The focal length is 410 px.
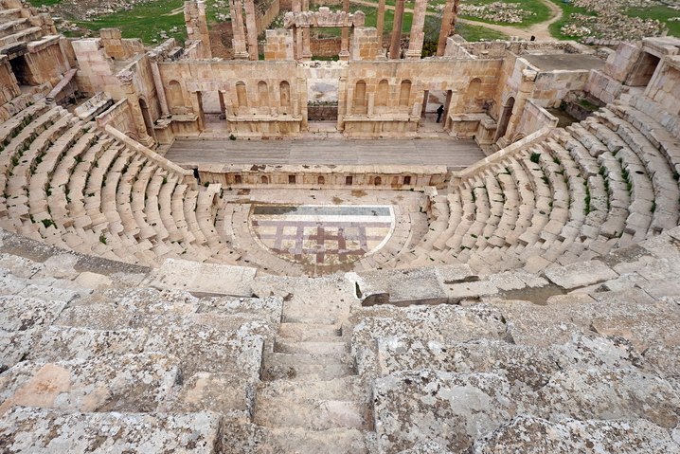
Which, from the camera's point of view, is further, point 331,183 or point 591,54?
point 591,54

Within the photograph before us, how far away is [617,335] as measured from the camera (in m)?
4.53

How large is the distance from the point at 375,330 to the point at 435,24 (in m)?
34.5

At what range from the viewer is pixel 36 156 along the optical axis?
11073 millimetres

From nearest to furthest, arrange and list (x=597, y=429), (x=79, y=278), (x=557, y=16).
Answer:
(x=597, y=429), (x=79, y=278), (x=557, y=16)

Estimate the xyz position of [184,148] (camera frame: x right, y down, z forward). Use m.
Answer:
(-6.70, -3.36, 17.00)

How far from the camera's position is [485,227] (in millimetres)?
12398

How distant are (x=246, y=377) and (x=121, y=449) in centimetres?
119

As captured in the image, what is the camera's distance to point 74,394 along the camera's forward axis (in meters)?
2.90

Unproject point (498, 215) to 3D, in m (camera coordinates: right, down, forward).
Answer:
(4.60, -0.35, 12.67)

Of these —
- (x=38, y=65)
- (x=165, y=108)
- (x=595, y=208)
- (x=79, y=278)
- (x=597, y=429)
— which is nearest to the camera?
(x=597, y=429)

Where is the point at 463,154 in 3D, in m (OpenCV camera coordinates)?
(4.94, -3.00, 17.35)

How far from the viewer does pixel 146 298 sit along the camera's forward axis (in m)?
5.34

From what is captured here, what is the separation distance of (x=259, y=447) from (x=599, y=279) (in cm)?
673

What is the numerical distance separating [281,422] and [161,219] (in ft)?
33.6

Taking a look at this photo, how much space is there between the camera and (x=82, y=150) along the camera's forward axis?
1218cm

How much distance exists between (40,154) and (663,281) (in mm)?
14661

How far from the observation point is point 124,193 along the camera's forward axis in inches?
471

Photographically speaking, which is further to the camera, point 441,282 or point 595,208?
point 595,208

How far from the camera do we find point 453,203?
14134 mm

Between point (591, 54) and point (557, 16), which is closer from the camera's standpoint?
point (591, 54)

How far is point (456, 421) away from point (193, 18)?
21.3 metres

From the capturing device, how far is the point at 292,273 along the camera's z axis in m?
12.0
